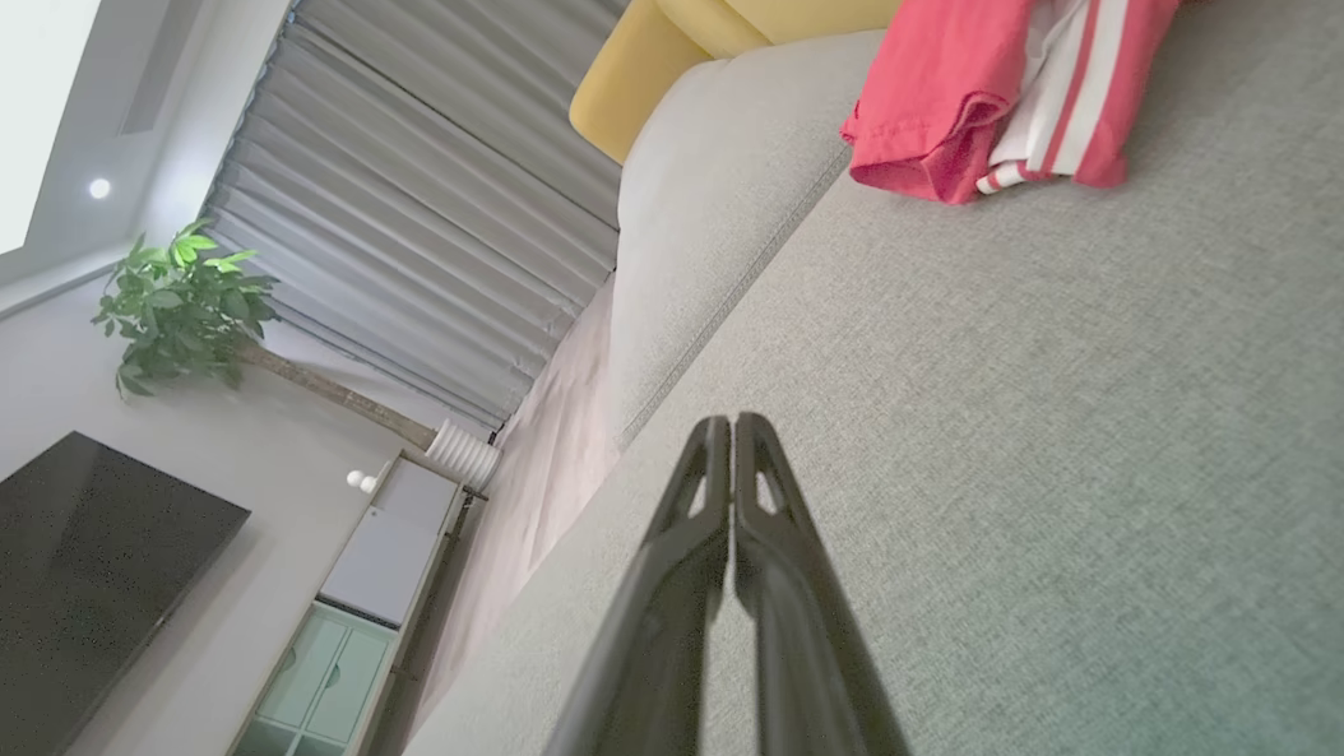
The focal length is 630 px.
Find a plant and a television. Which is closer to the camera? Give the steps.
Plant: at (182, 302), depth ~ 276.9 cm
Television: at (37, 603), depth ~ 184.1 cm
Depths: 184.1 < 276.9
Closer: television
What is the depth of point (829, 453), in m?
0.246
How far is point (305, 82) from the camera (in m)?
3.202
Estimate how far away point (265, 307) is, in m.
3.008
